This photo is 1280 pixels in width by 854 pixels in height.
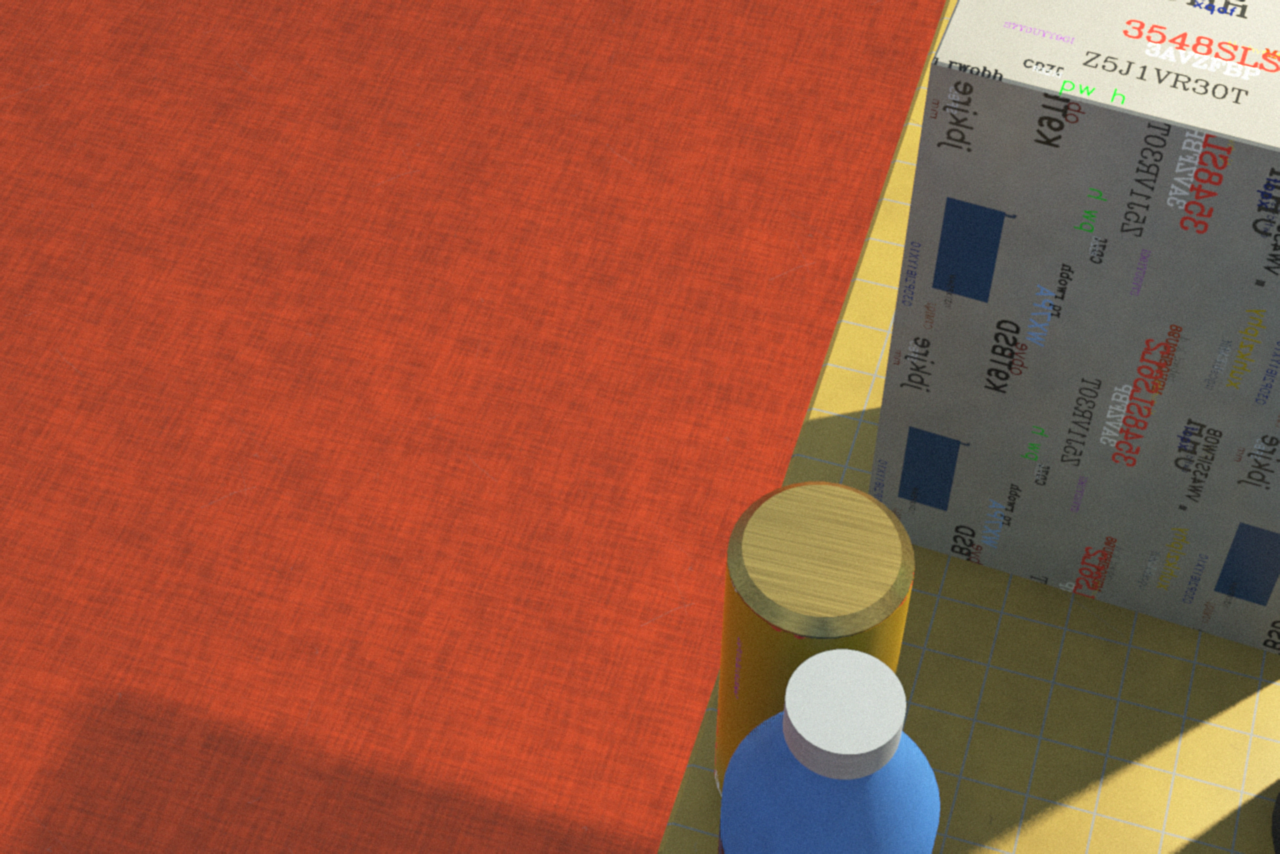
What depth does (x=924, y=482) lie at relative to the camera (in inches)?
29.46

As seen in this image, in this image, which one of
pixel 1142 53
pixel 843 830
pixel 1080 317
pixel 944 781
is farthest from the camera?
pixel 944 781

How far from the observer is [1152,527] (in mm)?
723

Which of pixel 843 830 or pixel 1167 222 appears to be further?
pixel 1167 222

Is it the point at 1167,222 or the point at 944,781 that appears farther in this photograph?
the point at 944,781

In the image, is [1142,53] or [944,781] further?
[944,781]

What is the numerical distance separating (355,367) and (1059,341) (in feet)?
4.291

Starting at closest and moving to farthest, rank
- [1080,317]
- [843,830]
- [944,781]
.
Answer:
[843,830] → [1080,317] → [944,781]

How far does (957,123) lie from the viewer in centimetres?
61.6

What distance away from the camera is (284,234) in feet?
6.617

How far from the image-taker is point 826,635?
1.979 ft

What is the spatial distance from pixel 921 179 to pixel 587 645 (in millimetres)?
1145

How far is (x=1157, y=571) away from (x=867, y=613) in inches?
6.90

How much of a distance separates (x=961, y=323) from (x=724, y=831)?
0.185 m

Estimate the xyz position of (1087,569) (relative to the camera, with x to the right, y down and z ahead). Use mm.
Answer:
(154, 49, 753)

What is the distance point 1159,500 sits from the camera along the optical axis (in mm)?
711

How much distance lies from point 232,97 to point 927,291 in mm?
1555

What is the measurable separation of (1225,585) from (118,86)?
1616 mm

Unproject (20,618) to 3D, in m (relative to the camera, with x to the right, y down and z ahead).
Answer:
(-0.499, 0.154, 1.764)

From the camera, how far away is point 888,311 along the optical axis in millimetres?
845

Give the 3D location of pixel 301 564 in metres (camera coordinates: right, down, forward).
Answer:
(-0.278, 0.113, 1.796)

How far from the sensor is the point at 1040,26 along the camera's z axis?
0.611 m

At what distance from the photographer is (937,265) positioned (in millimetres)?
664
